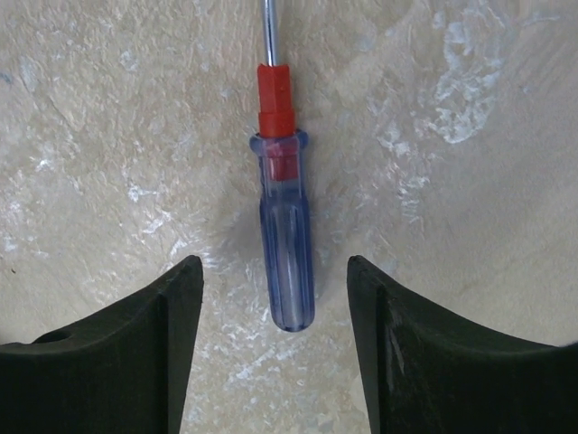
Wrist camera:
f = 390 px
Tell me the distance from the viewpoint to the spot at (46, 272). Answer in a sentence.
=> Along the camera's viewing axis, the spot at (46, 272) is 16.7 cm out.
Tell me the distance from the viewpoint to the spot at (214, 238). Answer in a sentence.
=> Along the camera's viewing axis, the spot at (214, 238) is 16.2 cm out.
Tell me the distance from the viewpoint to the spot at (483, 209). Answer in a sentence.
=> Along the camera's viewing axis, the spot at (483, 209) is 15.9 cm out.
